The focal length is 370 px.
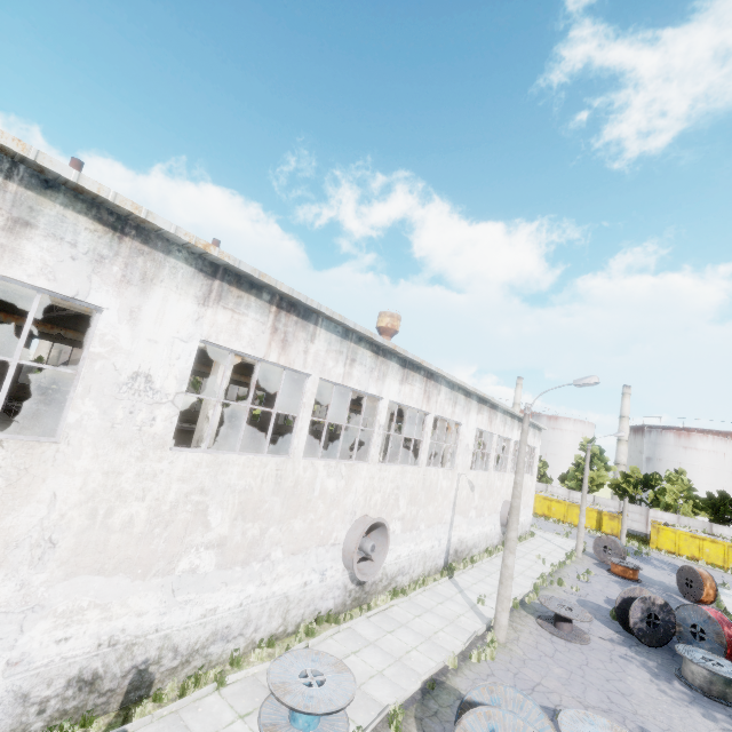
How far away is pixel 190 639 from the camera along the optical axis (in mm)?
8867

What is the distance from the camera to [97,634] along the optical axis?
7344 mm

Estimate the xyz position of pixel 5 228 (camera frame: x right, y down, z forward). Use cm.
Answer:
(-592, -226, 600)

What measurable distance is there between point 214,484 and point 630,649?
18122 mm

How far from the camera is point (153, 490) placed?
26.3ft

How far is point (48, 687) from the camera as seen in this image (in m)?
6.77

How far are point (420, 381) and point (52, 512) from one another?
43.3 feet

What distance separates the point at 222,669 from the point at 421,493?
10606 mm

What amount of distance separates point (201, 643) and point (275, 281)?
930cm

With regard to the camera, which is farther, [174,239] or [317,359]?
[317,359]

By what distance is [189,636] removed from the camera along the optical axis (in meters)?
8.84

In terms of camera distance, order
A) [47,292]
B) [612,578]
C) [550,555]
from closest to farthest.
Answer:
[47,292] → [612,578] → [550,555]

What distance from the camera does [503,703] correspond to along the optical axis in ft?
25.1

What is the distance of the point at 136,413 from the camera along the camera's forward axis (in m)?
7.68

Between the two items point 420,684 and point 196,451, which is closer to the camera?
point 196,451

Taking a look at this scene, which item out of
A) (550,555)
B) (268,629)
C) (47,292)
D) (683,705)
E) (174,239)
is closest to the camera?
(47,292)

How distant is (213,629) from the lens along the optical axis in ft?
30.6

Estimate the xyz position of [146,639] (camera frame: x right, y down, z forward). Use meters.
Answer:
(-4.83, 6.05, 8.08)

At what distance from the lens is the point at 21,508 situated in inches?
250

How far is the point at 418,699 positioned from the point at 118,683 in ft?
23.8

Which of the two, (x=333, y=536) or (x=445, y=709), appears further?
(x=333, y=536)

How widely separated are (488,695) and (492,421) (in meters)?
18.1

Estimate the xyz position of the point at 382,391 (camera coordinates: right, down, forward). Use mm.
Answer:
(659, 1022, 14539)
